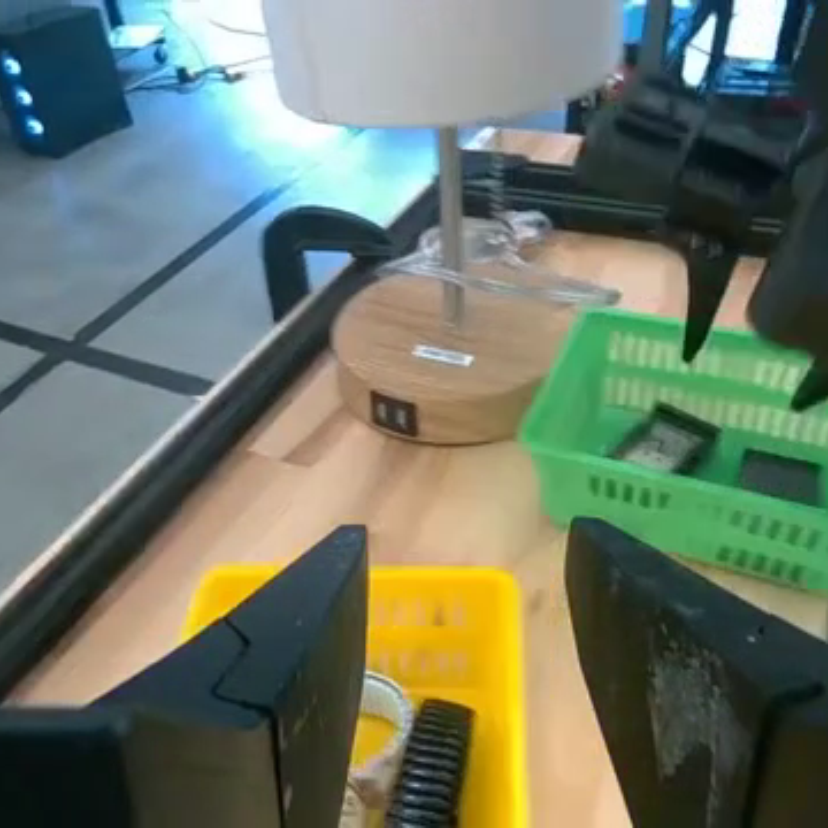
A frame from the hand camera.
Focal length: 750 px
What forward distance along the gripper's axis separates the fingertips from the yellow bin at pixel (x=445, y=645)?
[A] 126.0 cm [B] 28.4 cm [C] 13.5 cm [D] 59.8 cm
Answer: C
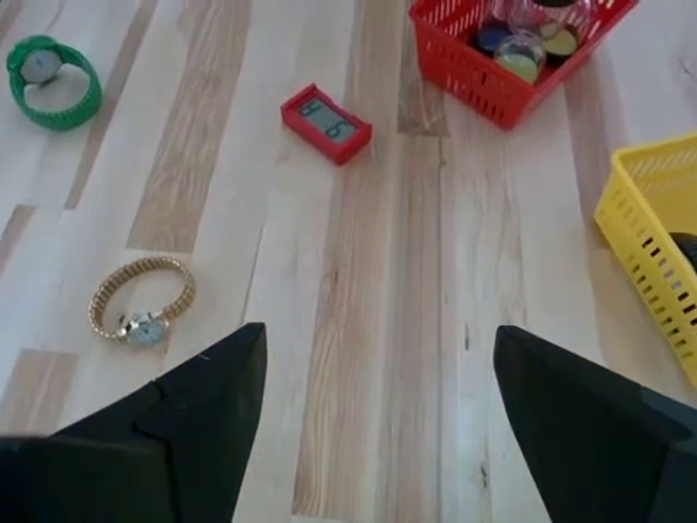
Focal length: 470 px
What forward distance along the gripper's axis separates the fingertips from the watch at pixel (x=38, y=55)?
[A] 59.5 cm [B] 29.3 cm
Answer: B
